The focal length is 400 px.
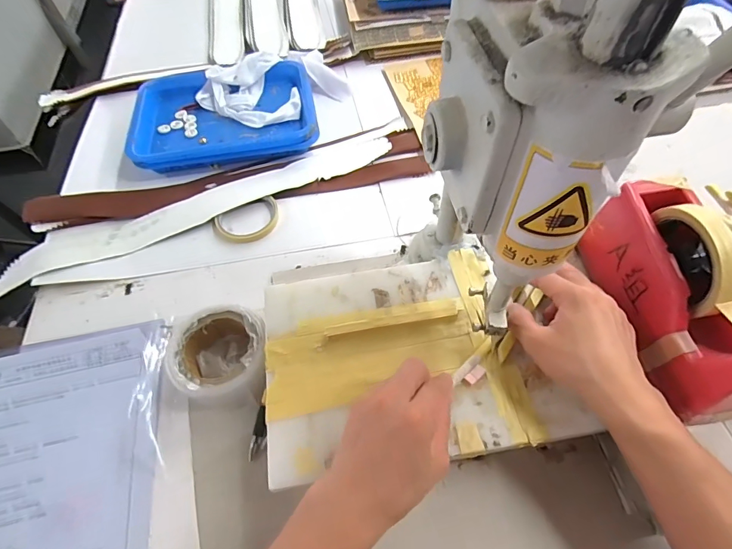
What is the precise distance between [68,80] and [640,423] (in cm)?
240.0

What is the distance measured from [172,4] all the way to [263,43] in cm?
31.9

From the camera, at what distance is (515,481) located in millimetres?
377

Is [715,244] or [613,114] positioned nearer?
[613,114]

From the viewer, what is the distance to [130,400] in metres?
0.421

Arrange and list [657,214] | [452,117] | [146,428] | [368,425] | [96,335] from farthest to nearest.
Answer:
[96,335], [146,428], [657,214], [368,425], [452,117]

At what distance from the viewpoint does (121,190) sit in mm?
590

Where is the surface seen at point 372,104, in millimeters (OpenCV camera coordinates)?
(12, -293, 695)

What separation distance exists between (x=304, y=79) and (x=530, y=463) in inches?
25.65

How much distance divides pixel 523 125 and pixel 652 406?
0.238 m

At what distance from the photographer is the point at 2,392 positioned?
0.431 meters

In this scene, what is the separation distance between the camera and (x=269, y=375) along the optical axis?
379mm

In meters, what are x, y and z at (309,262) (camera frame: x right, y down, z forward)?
(-0.073, -0.015, 0.527)

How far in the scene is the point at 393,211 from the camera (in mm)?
568

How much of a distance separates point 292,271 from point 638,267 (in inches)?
14.60

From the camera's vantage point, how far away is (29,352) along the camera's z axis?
460mm

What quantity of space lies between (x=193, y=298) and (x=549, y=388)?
1.333 ft

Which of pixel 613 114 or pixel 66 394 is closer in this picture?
pixel 613 114

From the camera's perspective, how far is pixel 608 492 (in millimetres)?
367

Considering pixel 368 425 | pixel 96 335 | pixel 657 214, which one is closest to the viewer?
pixel 368 425

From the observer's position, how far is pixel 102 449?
0.394 metres

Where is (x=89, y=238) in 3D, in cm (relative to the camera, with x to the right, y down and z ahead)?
(-36.5, -4.8, 53.3)
